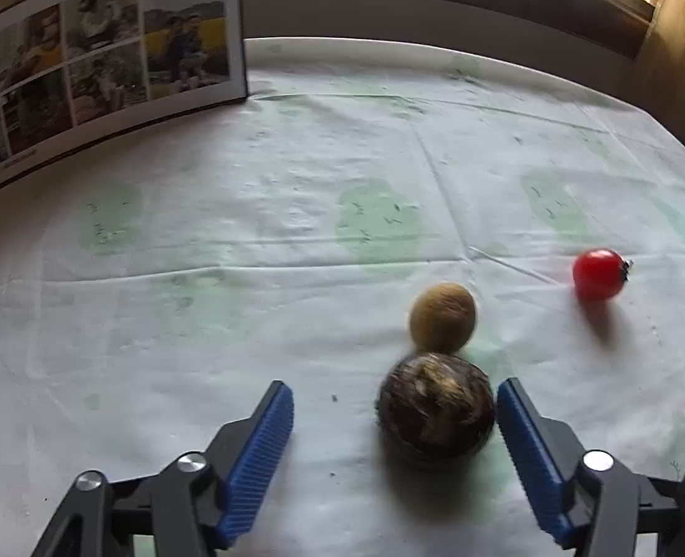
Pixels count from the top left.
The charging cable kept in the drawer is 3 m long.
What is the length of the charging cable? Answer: The charging cable is 3 m long.
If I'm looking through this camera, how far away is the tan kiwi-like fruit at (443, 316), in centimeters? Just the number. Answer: 13.3
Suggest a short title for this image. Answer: Gripper Reaching for Round Produce
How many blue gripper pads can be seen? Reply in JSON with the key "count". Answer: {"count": 2}
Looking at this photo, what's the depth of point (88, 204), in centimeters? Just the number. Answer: 19.8
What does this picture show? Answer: An open gripper with blue pads is around a dark round object on a pale, green-patterned tablecloth, with a brown fruit-like object, a small red tomato and a framed set of photos nearby.
